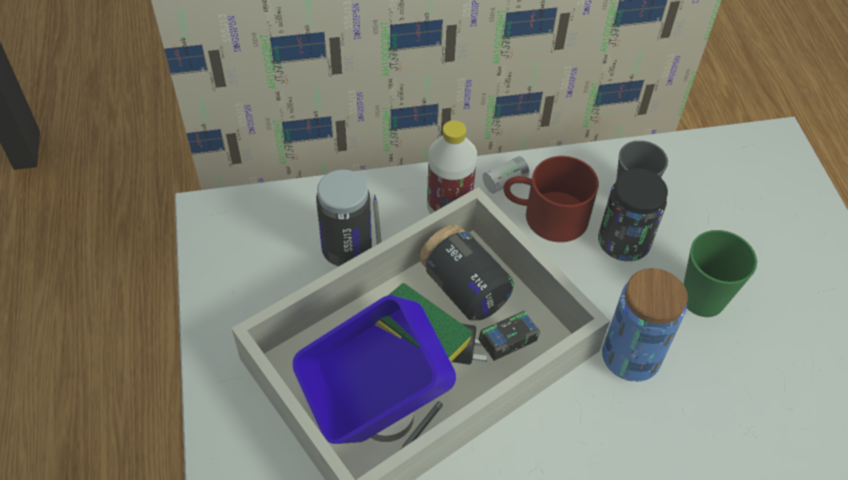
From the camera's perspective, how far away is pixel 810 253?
4.311ft

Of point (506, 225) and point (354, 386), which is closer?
point (354, 386)

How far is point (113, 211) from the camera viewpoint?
2177mm

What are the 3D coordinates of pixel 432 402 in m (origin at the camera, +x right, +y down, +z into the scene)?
(0.010, 0.200, 1.161)

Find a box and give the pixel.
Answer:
[508, 335]

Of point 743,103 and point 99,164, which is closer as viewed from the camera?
point 99,164

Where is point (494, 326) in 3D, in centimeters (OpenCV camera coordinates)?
(8.7, 10.7, 116.3)

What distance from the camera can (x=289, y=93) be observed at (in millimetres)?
1673

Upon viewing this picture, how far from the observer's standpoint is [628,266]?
129.4 cm

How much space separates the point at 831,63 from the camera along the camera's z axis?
2529 millimetres

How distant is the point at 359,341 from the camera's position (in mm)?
1136

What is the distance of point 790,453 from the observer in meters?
1.136

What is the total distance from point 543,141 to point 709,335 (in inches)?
29.96

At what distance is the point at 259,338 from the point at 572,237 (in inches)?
17.84

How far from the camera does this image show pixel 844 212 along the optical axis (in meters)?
1.359

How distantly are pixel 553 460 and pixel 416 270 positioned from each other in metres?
0.317

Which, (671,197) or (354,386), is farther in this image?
(671,197)

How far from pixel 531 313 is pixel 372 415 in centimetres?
26.4
